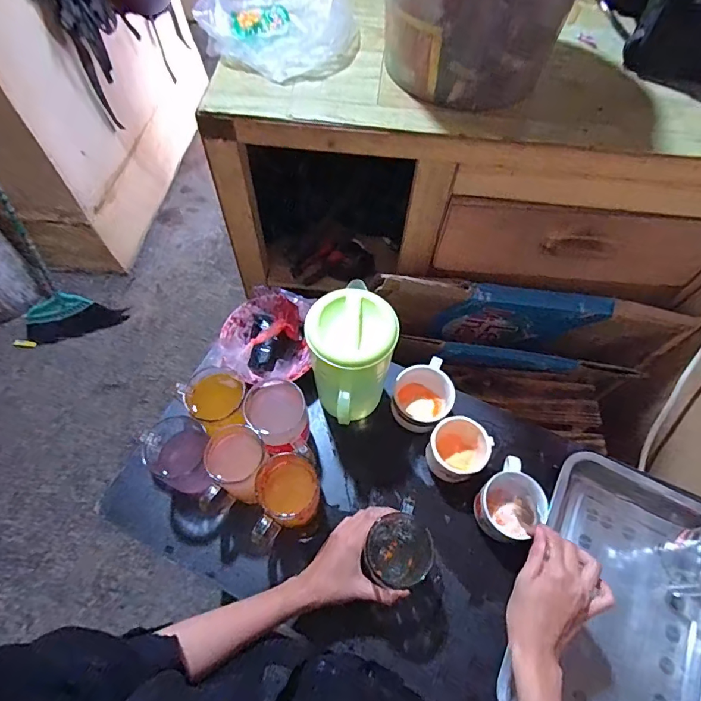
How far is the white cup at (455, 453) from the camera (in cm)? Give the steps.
Edges: (425, 449), (492, 449)
Real span ≈ 9.3 cm
Apparent span = 492 - 425 = 67 px
Focal length ≈ 450 px
Depth = focal length * real span / apparent span = 450 * 9.3 / 67 = 62.5 cm
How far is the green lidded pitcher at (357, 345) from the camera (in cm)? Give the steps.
Edges: (351, 283), (351, 423)
Real span ≈ 18.8 cm
Apparent span = 423 - 283 = 140 px
Depth = focal length * real span / apparent span = 450 * 18.8 / 140 = 60.4 cm
